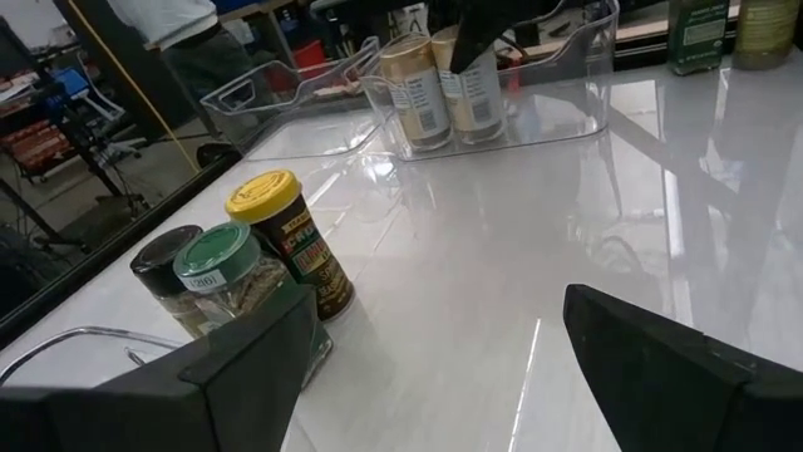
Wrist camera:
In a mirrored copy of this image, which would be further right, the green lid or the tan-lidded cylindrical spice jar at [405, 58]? The green lid.
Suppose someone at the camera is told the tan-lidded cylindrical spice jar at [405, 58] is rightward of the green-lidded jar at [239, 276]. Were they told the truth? Yes.
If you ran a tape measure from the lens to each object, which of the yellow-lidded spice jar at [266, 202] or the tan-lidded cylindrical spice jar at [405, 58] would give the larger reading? The tan-lidded cylindrical spice jar.
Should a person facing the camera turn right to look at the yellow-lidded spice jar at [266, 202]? Yes.
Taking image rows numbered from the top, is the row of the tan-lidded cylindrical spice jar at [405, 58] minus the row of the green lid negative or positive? Negative.
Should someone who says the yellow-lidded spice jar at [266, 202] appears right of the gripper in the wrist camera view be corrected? Yes.
